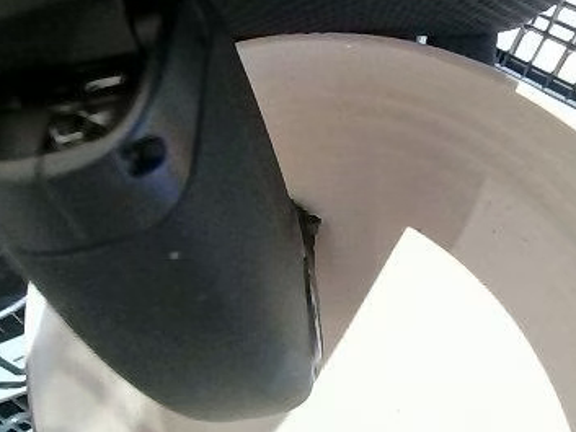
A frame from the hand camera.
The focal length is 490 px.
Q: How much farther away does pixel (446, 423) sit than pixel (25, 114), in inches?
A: ~2.6 in
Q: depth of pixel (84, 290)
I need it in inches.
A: ~2.5 in
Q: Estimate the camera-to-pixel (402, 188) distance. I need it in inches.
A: ~4.7 in
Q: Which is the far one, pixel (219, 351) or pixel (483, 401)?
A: pixel (483, 401)
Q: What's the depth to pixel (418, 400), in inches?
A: ~4.8 in
